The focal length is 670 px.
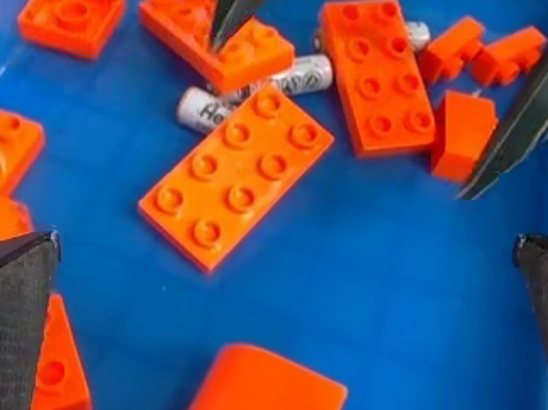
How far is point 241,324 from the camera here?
0.19m

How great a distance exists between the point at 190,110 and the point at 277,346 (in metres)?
0.09

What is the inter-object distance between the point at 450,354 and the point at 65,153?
13.7 cm

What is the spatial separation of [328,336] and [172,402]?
0.161 feet

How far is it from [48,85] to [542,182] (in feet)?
0.59

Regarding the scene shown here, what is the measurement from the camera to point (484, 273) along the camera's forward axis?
218mm

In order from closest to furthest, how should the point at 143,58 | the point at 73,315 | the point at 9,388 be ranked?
1. the point at 9,388
2. the point at 73,315
3. the point at 143,58

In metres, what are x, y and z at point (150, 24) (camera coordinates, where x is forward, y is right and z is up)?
(0.249, -0.047, 0.068)

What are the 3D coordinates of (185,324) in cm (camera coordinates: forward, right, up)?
(19.1, -2.6, -3.5)

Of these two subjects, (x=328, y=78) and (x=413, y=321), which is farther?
(x=328, y=78)

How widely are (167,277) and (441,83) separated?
13.7 centimetres

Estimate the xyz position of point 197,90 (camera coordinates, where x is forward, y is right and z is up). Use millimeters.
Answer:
(233, -27, 40)

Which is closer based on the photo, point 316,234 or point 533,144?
point 533,144

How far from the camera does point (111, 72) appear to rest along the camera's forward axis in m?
0.24

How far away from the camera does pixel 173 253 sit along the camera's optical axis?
204 mm

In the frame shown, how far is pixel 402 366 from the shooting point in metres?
0.20

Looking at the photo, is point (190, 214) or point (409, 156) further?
point (409, 156)

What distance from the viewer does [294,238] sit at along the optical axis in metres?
0.21

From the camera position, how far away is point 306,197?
0.22 metres

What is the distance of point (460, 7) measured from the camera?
29.5 cm

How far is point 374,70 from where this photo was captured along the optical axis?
24.7cm

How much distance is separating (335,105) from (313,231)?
58 mm

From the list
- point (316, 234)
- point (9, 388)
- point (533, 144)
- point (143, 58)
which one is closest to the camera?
point (9, 388)
